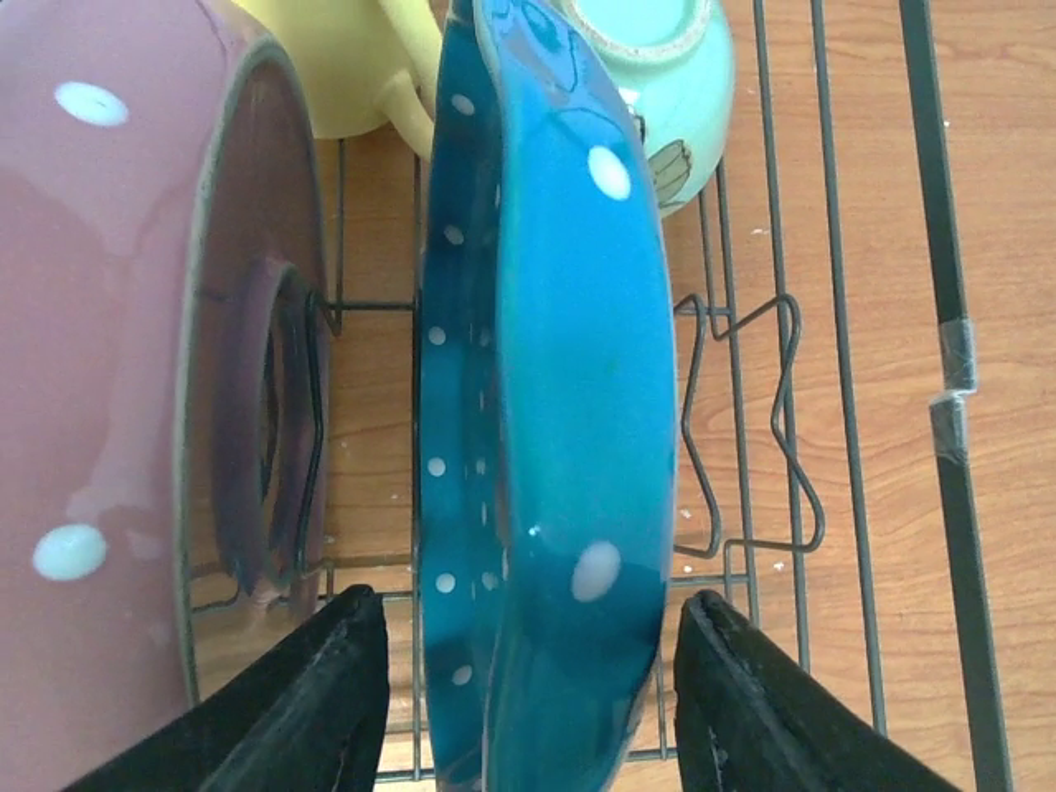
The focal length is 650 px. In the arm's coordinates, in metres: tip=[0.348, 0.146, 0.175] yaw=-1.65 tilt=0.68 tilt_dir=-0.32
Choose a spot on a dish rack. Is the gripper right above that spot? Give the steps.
Dish rack: pixel (713, 320)
Spot straight below the gripper: (537, 612)
Offset right in the picture ≈ 0.114 m
Offset up in the picture ≈ 0.097 m
Picture right, in the arm's axes = (cos(yaw), sin(yaw)) = (cos(-1.65), sin(-1.65)) = (-0.079, -0.997)
Picture up, in the arm's axes = (-sin(yaw), cos(yaw)) = (0.997, -0.079)
Move = offset right * picture right + offset up * picture up = 0.114 * (-0.079, -0.997) + 0.097 * (0.997, -0.079) = (0.088, -0.121) m
New position = tip + move = (0.348, 0.146) + (0.088, -0.121) = (0.436, 0.025) m
Length of the move = sqrt(0.088^2 + (-0.121)^2) = 0.150 m
Lined up (within 0.02 m)? 0.150 >= 0.02, so no
